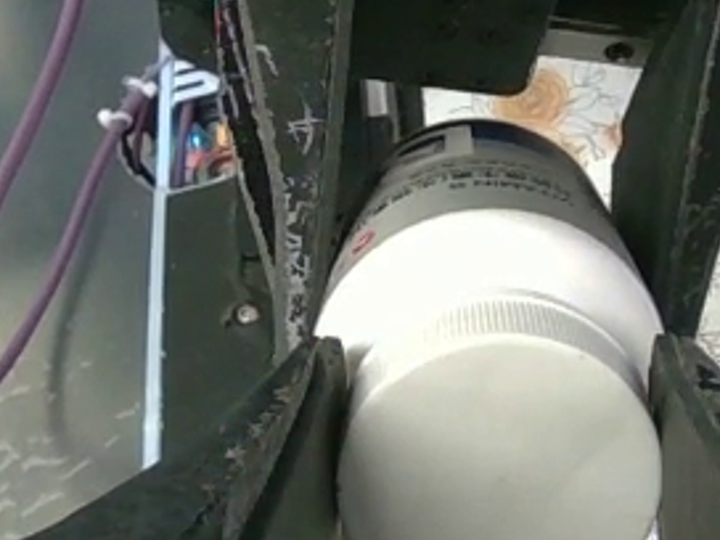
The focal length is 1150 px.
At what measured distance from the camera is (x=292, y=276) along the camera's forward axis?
7.01 inches

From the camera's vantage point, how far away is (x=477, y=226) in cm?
15.1

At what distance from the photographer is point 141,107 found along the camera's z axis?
647 millimetres

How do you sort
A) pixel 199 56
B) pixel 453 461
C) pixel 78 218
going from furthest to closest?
pixel 78 218
pixel 199 56
pixel 453 461

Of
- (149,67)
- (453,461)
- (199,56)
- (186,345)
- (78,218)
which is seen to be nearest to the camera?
(453,461)

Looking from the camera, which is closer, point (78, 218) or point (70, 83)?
point (78, 218)

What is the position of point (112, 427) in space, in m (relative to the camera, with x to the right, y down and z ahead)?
(-0.114, 0.074, 0.561)

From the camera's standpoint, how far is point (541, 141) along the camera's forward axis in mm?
185

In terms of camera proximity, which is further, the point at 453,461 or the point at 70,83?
the point at 70,83

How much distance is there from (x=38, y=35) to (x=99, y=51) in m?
0.047

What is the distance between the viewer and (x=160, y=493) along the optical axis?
3.79 inches

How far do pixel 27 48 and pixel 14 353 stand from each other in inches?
8.31

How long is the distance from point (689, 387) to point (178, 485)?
5.4 centimetres

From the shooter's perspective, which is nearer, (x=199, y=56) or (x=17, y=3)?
(x=199, y=56)

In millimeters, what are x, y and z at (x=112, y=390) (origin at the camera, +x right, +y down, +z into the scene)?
(-117, 57, 572)

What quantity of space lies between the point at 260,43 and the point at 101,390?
428mm

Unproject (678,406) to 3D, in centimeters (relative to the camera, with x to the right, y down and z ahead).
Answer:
(3.4, 1.5, 12.1)

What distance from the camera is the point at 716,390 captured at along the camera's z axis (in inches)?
4.56

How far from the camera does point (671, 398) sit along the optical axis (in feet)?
0.414

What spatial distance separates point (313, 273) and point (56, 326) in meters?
0.446

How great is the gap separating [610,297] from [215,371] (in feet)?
1.381

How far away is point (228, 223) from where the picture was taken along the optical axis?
1.939 feet

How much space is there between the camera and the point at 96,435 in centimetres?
56.3
